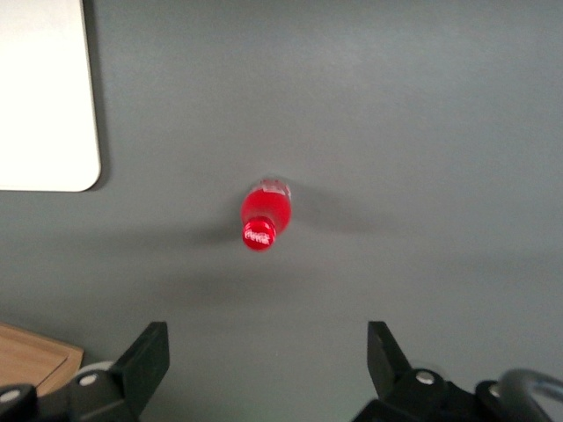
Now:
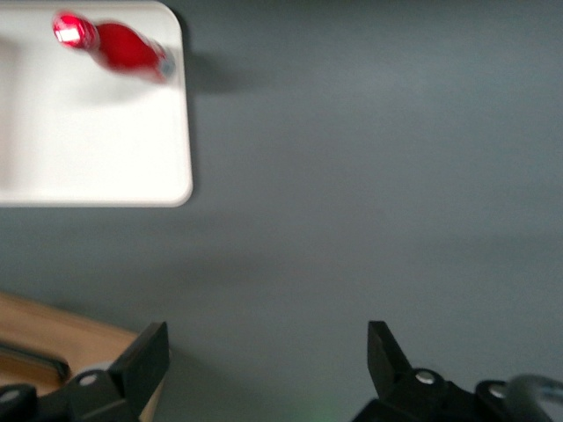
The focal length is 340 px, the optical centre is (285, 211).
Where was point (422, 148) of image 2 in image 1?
[355, 129]
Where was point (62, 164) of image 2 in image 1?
out of view
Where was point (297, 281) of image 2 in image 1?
[221, 277]
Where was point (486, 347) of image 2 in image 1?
[435, 356]
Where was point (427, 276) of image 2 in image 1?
[365, 274]
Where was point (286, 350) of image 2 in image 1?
[211, 355]
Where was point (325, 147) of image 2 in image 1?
[246, 126]
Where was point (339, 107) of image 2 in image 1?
[261, 82]
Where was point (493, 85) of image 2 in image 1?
[431, 60]
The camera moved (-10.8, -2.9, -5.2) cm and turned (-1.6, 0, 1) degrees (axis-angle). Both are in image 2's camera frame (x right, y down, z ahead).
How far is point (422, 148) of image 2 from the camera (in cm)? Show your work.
Same point in image 1: (355, 129)
Lens distortion: small
Corrected for the turn = (355, 129) rotated by (1.6, 0, -1) degrees = (354, 118)
Disparity in x = 354 − 422 = -68 px
Pixels from centre = 354 − 285 = 69 px
Depth = (focal length × move right − pixels from centre × move ahead) / disparity = (340 × (-10.8) − 69 × (-5.2)) / (-68) = (-3672 − (-358.8)) / (-68) = -3313.2 / (-68) = 48.7 cm
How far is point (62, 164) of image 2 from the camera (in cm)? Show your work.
Same point in image 1: out of view, so can't triangulate
Depth by eye ≈ 48.3 cm
